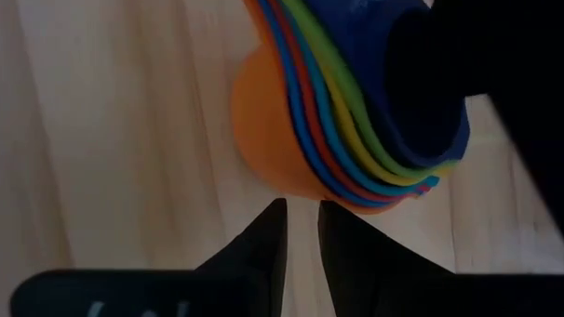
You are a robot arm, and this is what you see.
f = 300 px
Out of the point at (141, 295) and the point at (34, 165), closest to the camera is the point at (141, 295).
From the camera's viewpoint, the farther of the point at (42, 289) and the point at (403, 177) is the point at (403, 177).
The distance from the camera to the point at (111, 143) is 11.4 cm.
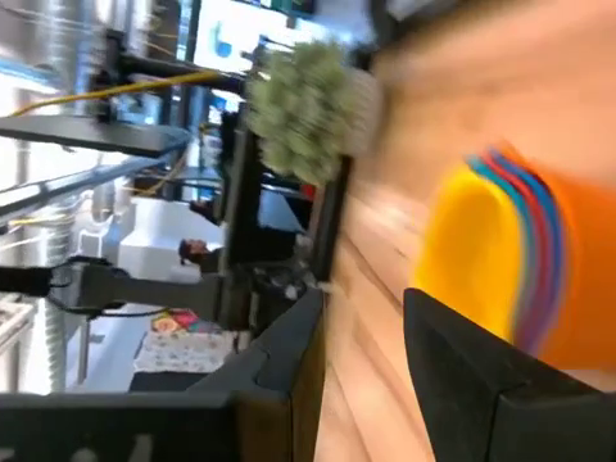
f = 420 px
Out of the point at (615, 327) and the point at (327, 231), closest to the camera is the point at (615, 327).
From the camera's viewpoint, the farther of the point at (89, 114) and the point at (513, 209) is the point at (89, 114).
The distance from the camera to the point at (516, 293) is 13.5 cm.
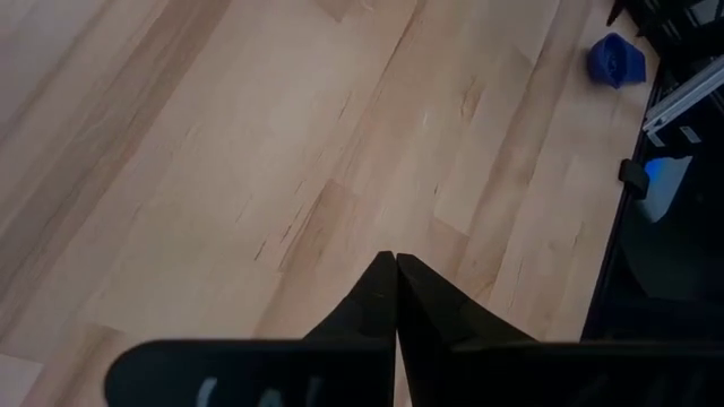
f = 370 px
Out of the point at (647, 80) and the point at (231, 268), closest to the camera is the point at (231, 268).
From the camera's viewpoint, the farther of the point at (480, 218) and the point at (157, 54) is the point at (480, 218).
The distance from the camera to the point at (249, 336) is 23.5 cm.
